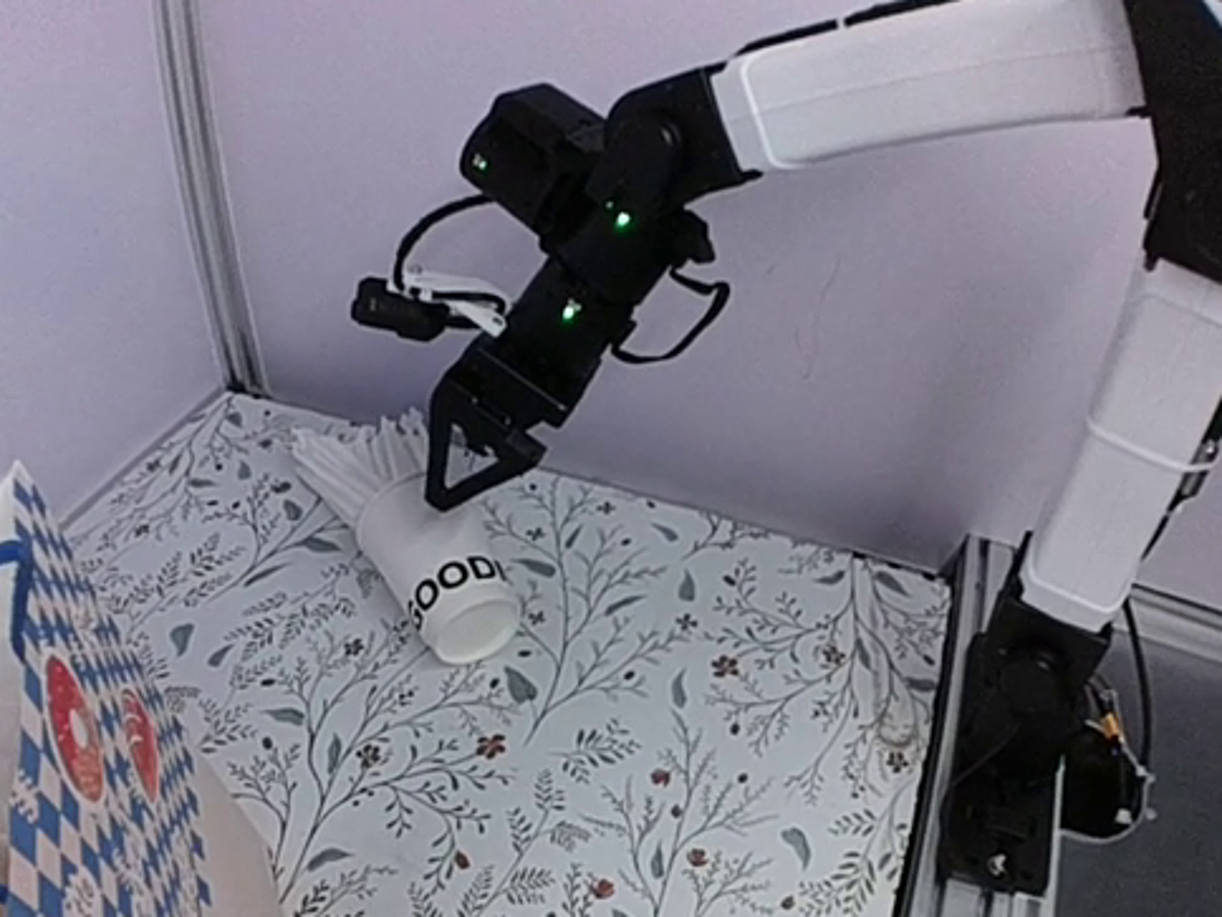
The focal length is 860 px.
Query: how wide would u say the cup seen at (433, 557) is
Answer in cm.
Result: 6.8cm
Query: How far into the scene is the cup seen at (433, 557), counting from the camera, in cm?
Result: Somewhere near 52.8cm.
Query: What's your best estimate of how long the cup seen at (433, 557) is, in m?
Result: I'd put the cup seen at (433, 557) at 0.131m.
